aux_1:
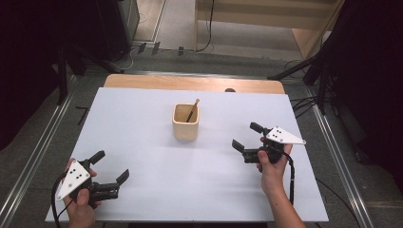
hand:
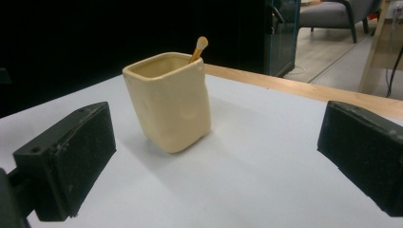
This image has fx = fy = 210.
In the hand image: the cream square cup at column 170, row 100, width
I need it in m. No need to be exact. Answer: Somewhere near 0.10 m.
